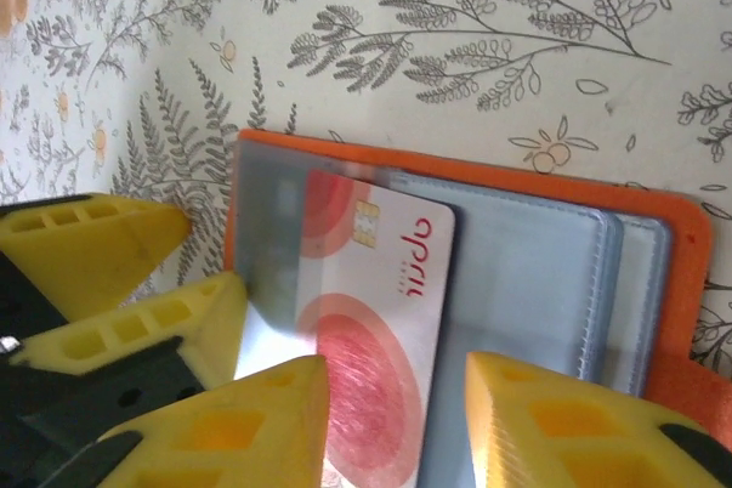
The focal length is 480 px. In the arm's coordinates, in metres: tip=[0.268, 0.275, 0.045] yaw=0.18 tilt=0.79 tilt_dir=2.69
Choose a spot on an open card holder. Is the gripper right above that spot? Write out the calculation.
Open card holder: pixel (546, 270)
Where the gripper would land: (467, 342)
Gap right in the picture ≈ 0.020 m
Gap up in the picture ≈ 0.019 m
Picture right, in the arm's axes = (cos(yaw), sin(yaw)) = (cos(0.18), sin(0.18)) = (0.984, 0.179)
Picture up, in the arm's axes = (-sin(yaw), cos(yaw)) = (-0.179, 0.984)
Move = gap right * picture right + gap up * picture up = 0.020 * (0.984, 0.179) + 0.019 * (-0.179, 0.984) = (0.016, 0.022) m
Goal = tip + move = (0.268, 0.275) + (0.016, 0.022) = (0.284, 0.297) m
Distance to move = sqrt(0.016^2 + 0.022^2) = 0.027 m
Lined up (within 0.02 m)? 0.027 >= 0.02, so no
